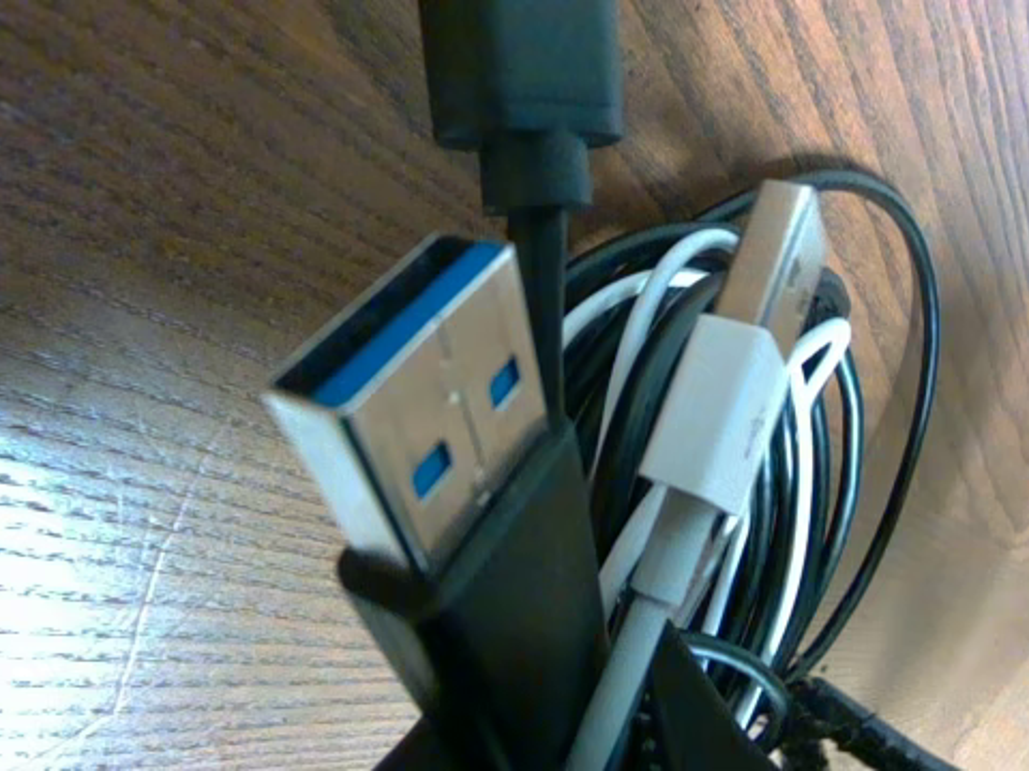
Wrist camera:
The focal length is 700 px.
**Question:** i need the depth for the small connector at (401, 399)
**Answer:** Approximately 4.6 centimetres.

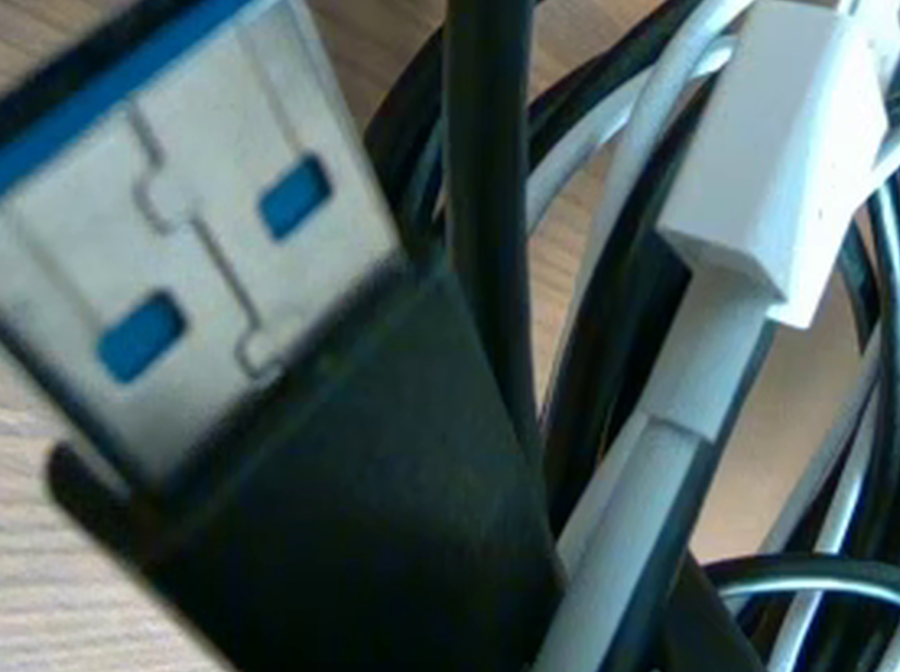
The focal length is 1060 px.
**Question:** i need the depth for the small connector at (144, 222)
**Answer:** Approximately 4.6 centimetres.

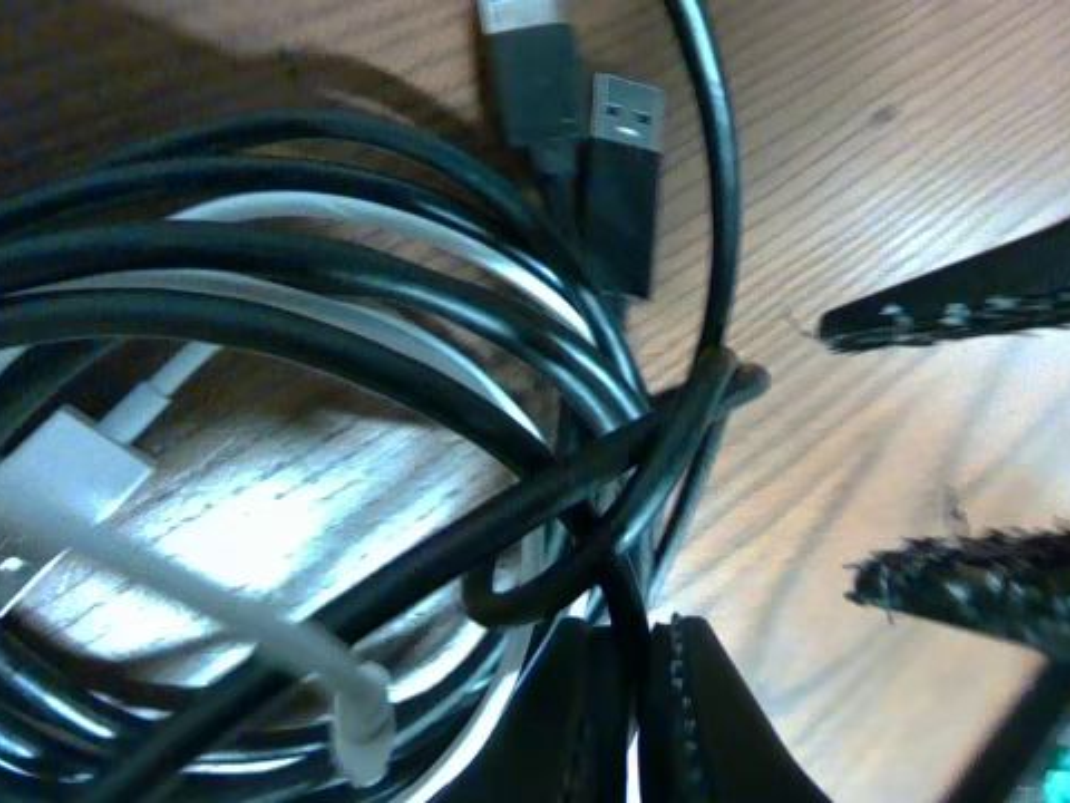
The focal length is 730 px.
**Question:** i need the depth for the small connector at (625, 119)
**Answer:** Approximately 13.4 centimetres.

